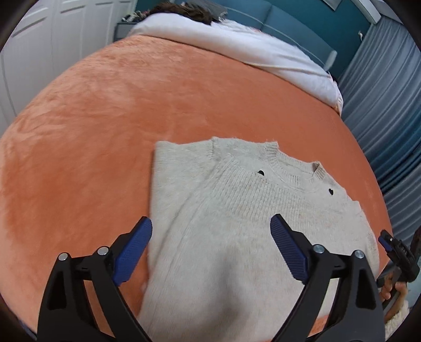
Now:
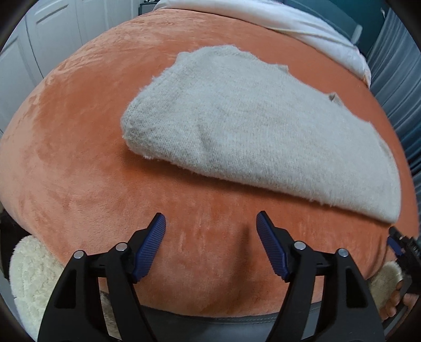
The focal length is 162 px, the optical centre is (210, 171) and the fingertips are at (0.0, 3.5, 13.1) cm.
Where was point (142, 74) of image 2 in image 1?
[115, 175]
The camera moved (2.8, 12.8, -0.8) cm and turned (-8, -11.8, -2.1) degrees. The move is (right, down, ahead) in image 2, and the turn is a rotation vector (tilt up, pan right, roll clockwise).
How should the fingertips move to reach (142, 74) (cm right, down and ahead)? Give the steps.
In image 1: (115, 175)
Lens distortion: too large to triangulate
Depth by eye ~ 20.2 cm
Right of the camera ~ -10.6 cm
Down from the camera ~ -15.2 cm
Offset = (right, down, depth) - fingertips = (-10.6, -15.2, 20.2) - (0.0, 3.5, 13.1) = (-10.6, -18.7, 7.1) cm
Would closing now pinch that exact spot? no
